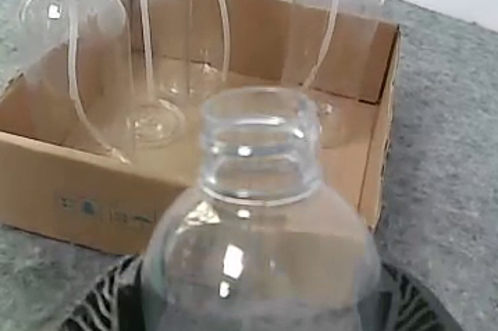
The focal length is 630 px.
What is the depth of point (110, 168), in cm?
24.6
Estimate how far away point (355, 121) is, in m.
0.377
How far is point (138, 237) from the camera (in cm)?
27.2
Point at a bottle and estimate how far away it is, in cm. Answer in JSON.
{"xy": [259, 274], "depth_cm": 10.9}
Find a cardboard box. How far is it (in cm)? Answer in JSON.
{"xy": [49, 188], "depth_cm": 26.3}
